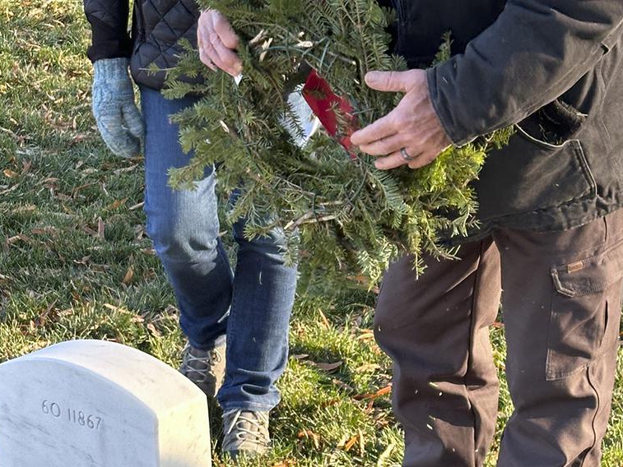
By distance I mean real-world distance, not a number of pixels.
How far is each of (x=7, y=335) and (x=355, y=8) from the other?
263 centimetres

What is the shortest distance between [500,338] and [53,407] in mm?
2093

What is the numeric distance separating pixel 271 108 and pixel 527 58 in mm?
659

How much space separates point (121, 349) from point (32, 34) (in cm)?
606

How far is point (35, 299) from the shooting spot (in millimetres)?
4270

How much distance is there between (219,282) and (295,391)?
592 mm

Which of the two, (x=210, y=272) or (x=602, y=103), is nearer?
(x=602, y=103)

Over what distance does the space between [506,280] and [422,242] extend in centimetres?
37

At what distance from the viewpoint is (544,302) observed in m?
2.32

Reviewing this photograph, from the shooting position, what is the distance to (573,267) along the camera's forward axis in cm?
226

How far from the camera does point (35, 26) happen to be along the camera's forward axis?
26.4ft

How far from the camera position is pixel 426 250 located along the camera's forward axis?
2.41 meters

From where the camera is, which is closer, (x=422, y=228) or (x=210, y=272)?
(x=422, y=228)

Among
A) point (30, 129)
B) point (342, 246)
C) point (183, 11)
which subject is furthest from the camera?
point (30, 129)

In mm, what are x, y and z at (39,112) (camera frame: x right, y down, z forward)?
(-2014, -898, 6709)

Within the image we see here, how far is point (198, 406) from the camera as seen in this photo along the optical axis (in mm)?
2349

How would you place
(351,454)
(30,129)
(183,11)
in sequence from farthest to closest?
1. (30,129)
2. (351,454)
3. (183,11)

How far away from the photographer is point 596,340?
2.34 metres

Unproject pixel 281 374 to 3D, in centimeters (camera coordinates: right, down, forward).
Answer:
(-11, 53, 338)

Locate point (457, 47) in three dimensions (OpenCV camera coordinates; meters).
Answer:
(0.33, -0.42, 2.05)

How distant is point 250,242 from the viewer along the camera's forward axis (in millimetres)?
3073

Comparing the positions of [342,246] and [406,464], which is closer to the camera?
[342,246]

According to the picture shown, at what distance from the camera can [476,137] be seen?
6.37ft
